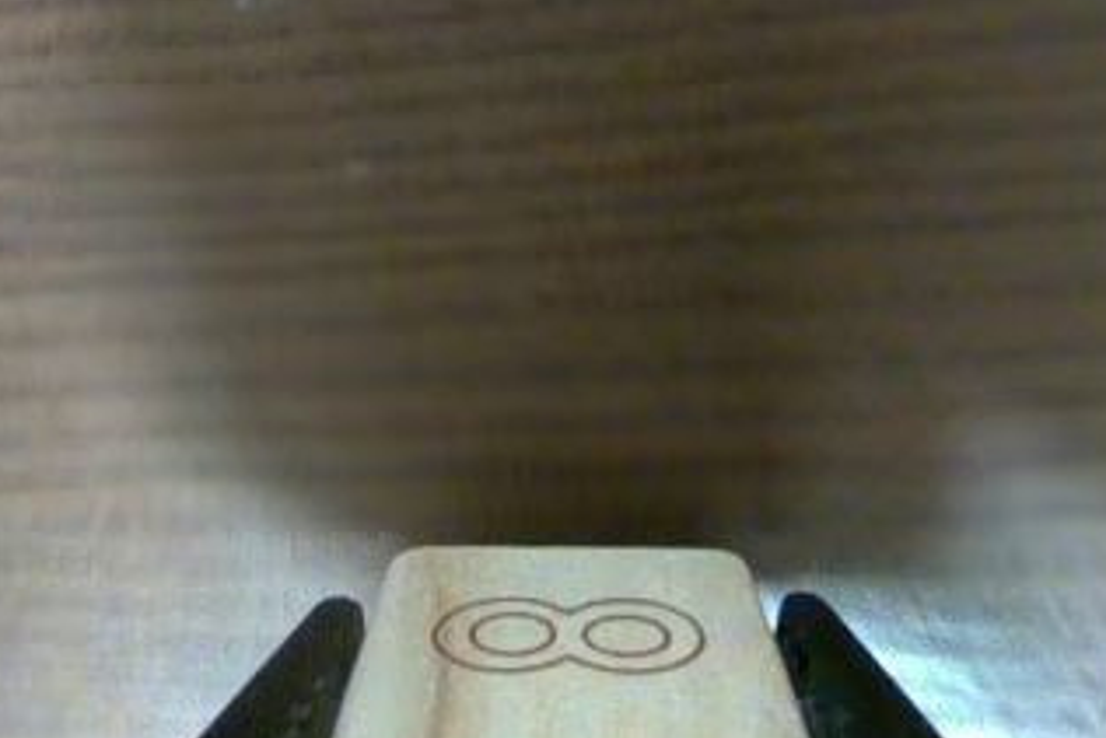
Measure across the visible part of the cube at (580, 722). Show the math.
Actual span ~ 3.0 cm
Edges: (341, 722), (799, 722)
Apparent span = 799 - 341 = 458 px
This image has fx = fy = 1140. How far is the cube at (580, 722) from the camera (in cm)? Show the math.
Distance from the camera = focal length * actual span / apparent span = 1140 * 3.0 / 458 = 7.5 cm
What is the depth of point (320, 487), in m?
0.110
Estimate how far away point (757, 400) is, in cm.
10.3
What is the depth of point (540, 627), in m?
0.084
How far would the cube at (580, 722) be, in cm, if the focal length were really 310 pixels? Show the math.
Distance from the camera = focal length * actual span / apparent span = 310 * 3.0 / 458 = 2.0 cm
